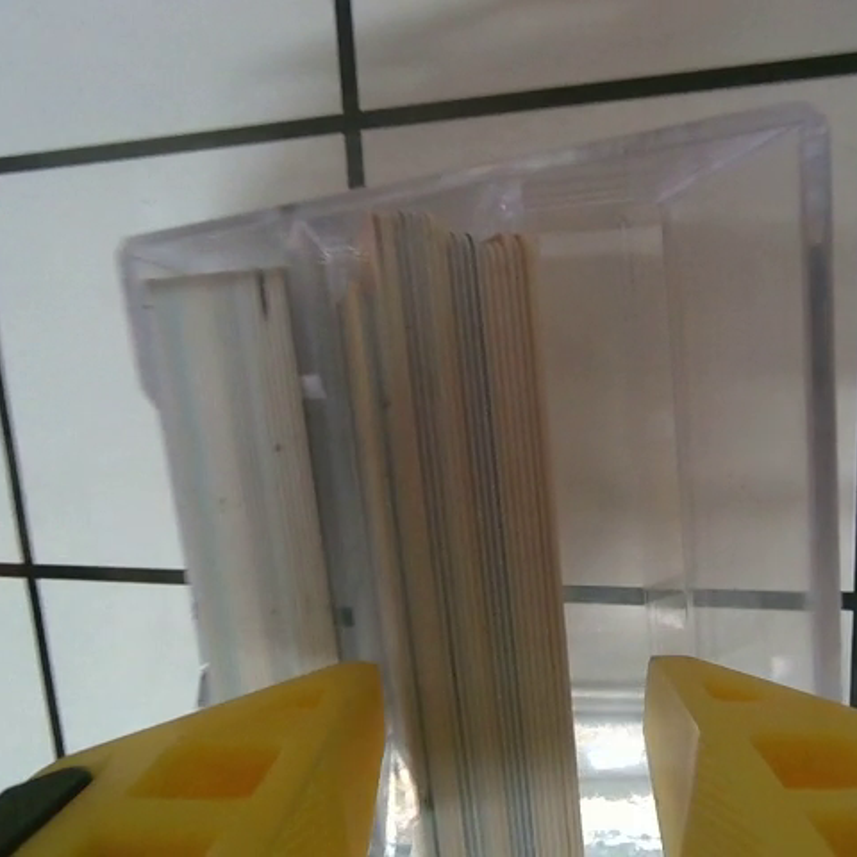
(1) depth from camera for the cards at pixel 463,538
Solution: 3.2 inches.
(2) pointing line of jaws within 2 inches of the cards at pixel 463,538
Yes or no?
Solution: Yes.
